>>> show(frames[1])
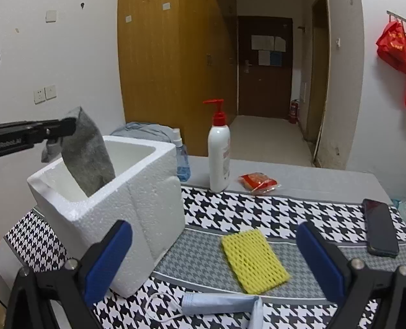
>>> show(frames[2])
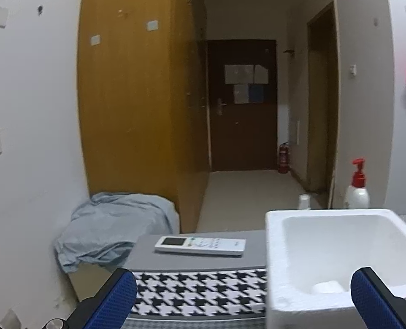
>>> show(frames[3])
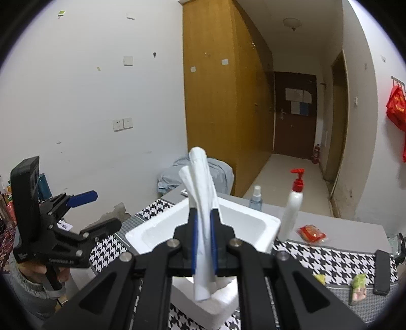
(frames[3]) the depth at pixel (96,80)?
From the look of it, pixel (96,80) is 29.2 inches from the camera.
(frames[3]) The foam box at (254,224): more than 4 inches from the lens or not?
Yes
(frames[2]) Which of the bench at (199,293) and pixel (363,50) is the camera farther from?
Between the bench at (199,293) and pixel (363,50), the greater distance from the camera belongs to pixel (363,50).
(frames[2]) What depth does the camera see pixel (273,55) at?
Seen from the camera, pixel (273,55) lies at a depth of 142.5 inches.
